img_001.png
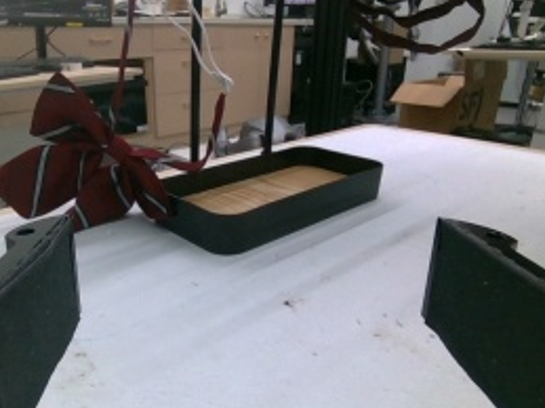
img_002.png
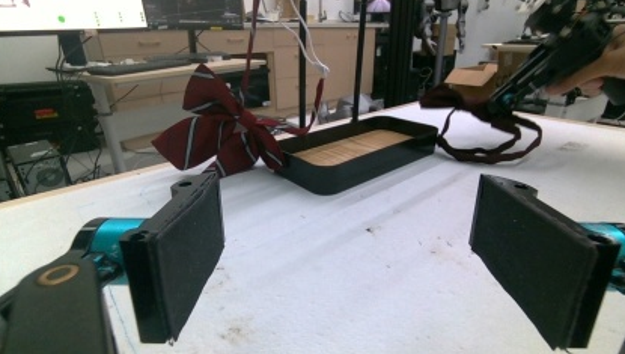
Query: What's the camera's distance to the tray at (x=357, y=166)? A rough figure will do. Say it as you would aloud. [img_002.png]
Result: thirty-two centimetres
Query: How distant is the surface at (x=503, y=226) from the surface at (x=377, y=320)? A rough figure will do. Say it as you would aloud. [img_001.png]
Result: nineteen centimetres
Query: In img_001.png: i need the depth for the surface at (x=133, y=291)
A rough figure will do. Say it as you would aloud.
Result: twenty-six centimetres
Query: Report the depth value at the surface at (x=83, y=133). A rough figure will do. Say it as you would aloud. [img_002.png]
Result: two hundred thirty-two centimetres
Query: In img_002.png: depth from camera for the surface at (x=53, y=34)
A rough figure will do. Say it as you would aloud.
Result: one hundred twenty-eight centimetres
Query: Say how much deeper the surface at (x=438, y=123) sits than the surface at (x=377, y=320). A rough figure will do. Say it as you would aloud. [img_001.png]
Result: two hundred six centimetres
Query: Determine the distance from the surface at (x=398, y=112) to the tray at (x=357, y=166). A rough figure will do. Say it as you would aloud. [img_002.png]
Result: thirty-four centimetres
